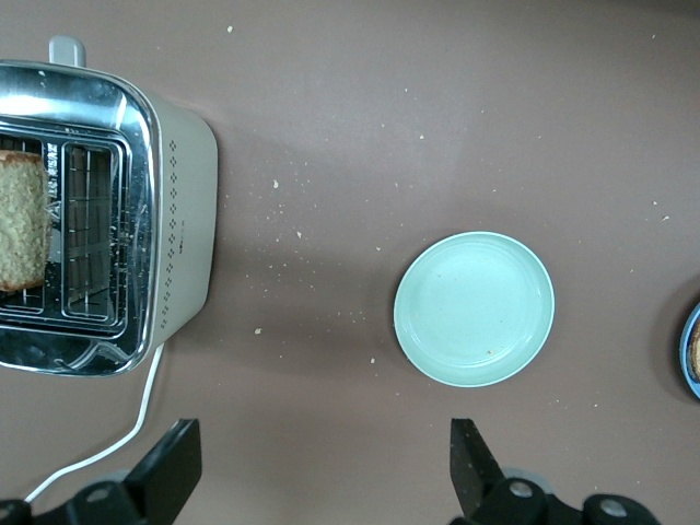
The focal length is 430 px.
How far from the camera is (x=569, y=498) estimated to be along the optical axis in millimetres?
597

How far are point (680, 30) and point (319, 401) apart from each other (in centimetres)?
61.8

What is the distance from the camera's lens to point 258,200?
506mm

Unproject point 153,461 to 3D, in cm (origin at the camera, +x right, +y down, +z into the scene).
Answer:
(-5.7, 5.5, 11.9)

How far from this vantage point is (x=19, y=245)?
0.325 m

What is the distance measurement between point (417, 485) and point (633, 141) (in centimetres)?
52.4

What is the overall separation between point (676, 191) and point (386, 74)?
1.259 feet

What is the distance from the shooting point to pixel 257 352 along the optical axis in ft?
1.781

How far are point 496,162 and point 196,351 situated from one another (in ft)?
1.444

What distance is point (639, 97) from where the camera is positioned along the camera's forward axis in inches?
19.50

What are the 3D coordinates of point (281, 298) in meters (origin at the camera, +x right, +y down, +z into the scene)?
(-0.090, 0.038, 0.530)

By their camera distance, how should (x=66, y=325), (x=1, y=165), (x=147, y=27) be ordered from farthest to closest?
(x=147, y=27), (x=66, y=325), (x=1, y=165)

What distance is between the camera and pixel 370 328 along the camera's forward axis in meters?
0.541

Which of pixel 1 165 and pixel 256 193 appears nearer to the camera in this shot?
pixel 1 165

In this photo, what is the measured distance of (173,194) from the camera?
0.359 metres

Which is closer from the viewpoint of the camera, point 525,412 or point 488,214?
point 488,214

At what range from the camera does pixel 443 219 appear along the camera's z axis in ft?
1.697

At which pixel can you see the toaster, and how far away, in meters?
(176, 219), 0.373 meters
